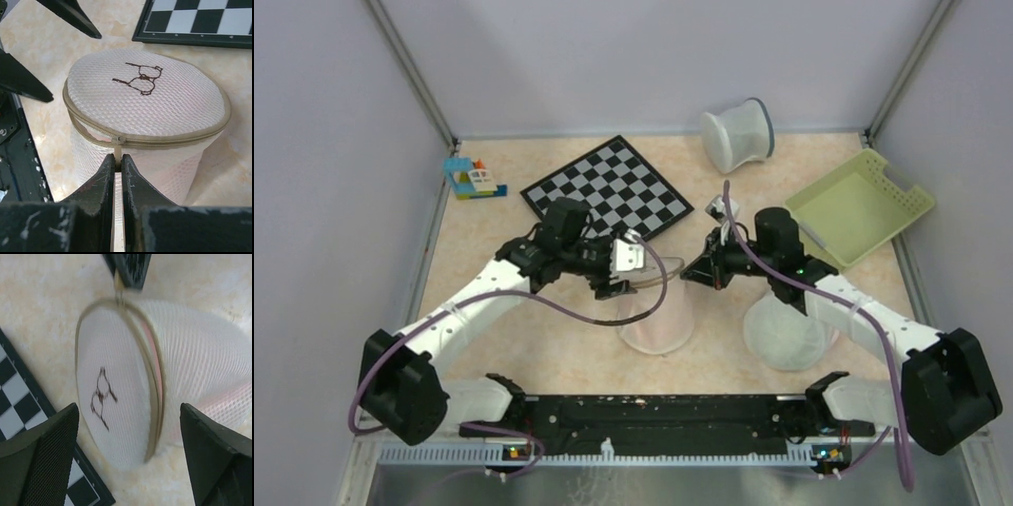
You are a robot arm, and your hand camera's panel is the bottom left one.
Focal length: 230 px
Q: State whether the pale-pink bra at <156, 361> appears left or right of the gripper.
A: Right, as far as I can tell.
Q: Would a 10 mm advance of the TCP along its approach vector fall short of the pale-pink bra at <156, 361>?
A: Yes
